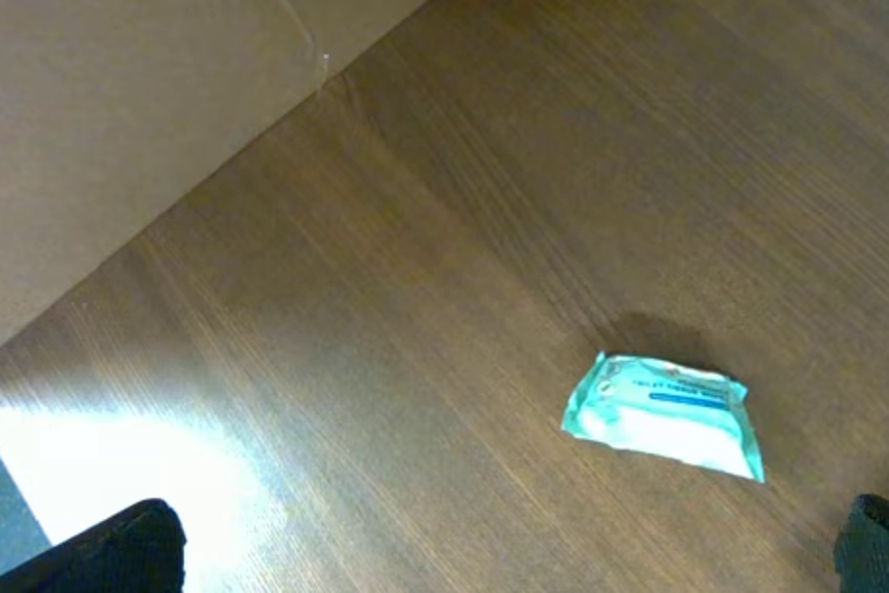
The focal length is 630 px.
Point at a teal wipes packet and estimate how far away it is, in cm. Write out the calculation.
Position in the image: (659, 407)
Endpoints: (576, 389), (752, 430)
Size in the image = √((752 − 576)² + (430 − 389)²) = 181 px
Physical size ≈ 11.2 cm
Distance = focal length × physical size ÷ size in the image = 630 × 11.2 ÷ 181 = 39.0 cm
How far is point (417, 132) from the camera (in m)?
0.52
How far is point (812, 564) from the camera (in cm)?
9.4
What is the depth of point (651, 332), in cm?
45.4
